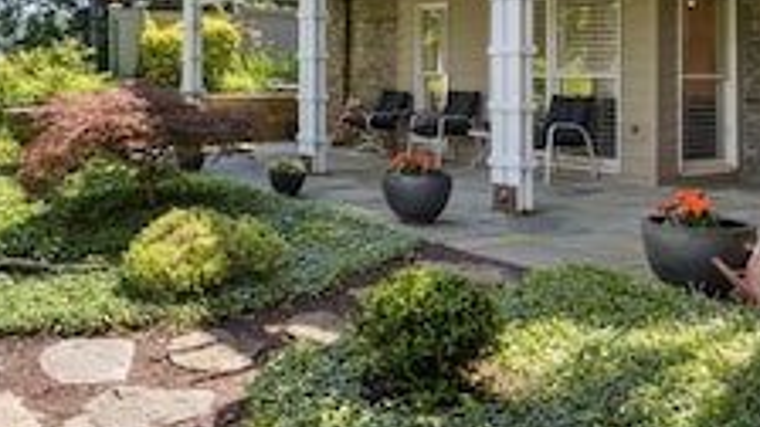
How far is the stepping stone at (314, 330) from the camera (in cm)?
498.8
